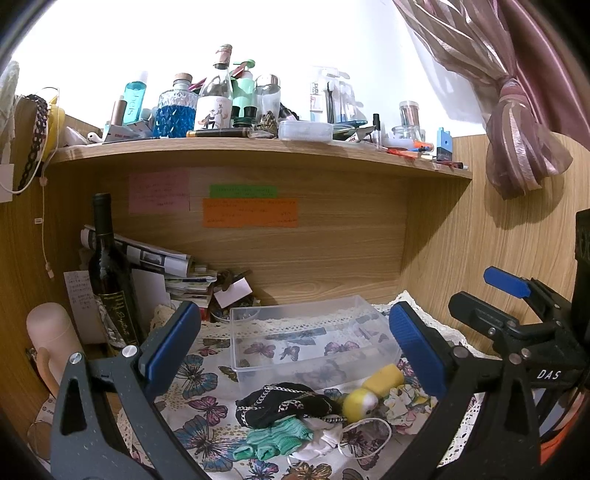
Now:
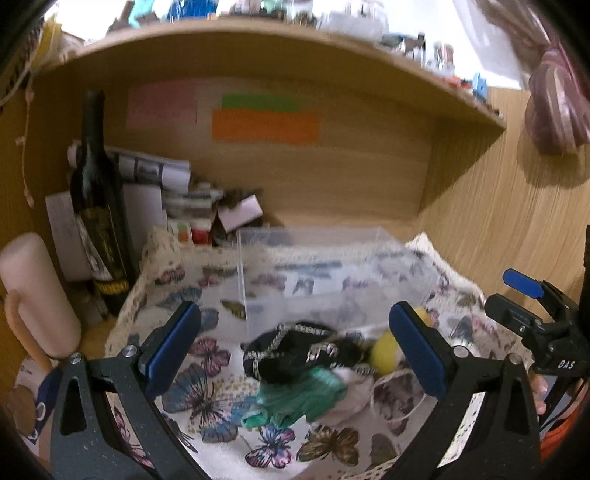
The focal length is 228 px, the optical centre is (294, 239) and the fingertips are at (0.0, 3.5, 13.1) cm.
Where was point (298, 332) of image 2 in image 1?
[279, 390]
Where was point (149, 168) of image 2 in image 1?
[153, 257]
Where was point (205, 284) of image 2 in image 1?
[205, 354]
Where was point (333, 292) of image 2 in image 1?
[316, 356]
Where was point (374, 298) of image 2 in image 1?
[353, 358]
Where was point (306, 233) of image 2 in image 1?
[293, 306]
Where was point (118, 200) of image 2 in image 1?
[130, 286]
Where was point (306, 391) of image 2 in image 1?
[282, 434]
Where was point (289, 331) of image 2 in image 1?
[272, 390]
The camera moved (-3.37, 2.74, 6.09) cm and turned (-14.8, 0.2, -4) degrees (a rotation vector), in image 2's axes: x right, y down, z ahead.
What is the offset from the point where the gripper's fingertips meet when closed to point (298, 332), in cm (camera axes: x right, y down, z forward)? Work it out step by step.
In image 1: (279, 390)
Lens distortion: too large to triangulate
Depth by eye ≈ 19.4 cm
Right of the camera ≈ 0.4 cm
Down from the camera ≈ 8.4 cm
From the fingertips = (right, down, depth) − fingertips = (0.4, 8.4, 19.4) − (0.0, 3.5, 13.1) = (0.4, 4.9, 6.3) cm
Between the fingers? no
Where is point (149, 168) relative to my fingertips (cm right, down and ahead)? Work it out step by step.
In image 1: (153, 257)
Lens distortion: too large to triangulate
Depth by eye ≈ 24.8 cm
Right of the camera ≈ -19.5 cm
Down from the camera ≈ -9.5 cm
From the fingertips = (right, down, depth) − fingertips = (-19.5, -9.5, 24.8) − (0.0, 3.5, 13.1) = (-19.5, -13.0, 11.7) cm
Between the fingers? no
